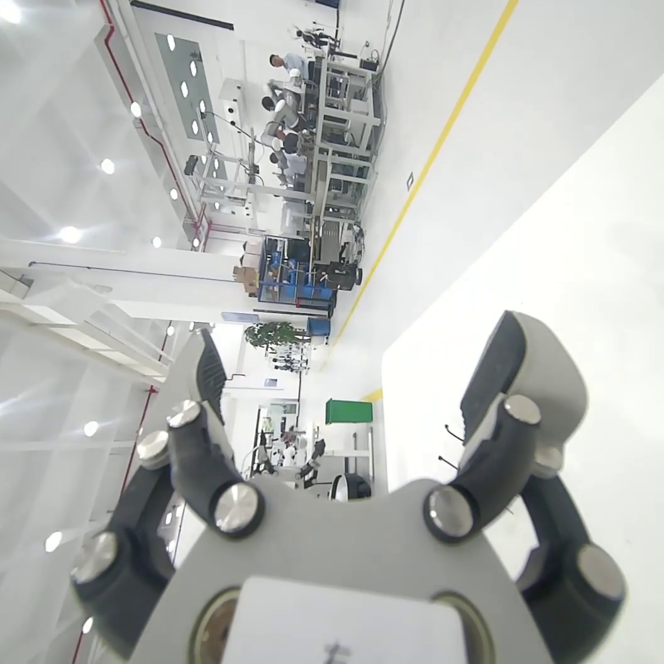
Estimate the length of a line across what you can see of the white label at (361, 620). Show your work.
Actual size ≈ 3.6 cm
Endpoints: (233, 620), (460, 620)
Size in pixels = 460 - 233 = 227 px
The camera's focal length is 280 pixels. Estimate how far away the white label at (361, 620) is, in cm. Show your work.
Distance from the camera = focal length · actual size / size in pixels = 280 · 3.6 / 227 = 4.4 cm
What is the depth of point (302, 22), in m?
4.84
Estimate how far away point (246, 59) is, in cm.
514.1
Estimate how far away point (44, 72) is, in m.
3.77
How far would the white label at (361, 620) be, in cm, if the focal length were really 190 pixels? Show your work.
Distance from the camera = focal length · actual size / size in pixels = 190 · 3.6 / 227 = 3.0 cm
